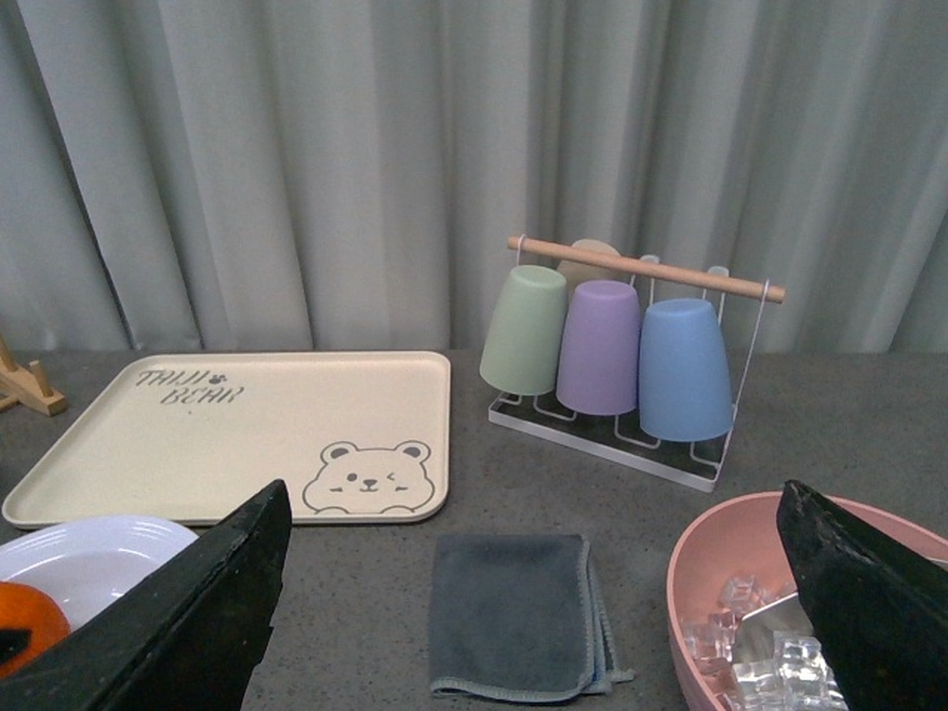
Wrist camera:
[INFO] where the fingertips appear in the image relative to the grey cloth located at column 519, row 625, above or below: above
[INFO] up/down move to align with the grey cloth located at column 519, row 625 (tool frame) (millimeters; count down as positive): 291
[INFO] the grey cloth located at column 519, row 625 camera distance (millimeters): 406
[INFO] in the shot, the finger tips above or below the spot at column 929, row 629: above
